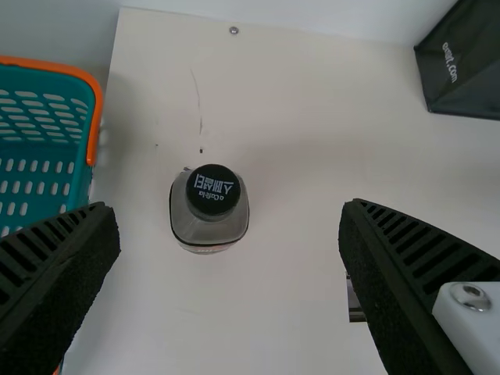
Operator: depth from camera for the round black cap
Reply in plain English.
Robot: I'd say 21.4 centimetres.
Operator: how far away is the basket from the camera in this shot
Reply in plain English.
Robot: Approximately 40.1 centimetres.
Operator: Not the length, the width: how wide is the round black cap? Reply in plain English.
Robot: About 3.7 centimetres.
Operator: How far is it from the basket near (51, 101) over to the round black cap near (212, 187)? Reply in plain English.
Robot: Roughly 32.2 centimetres.
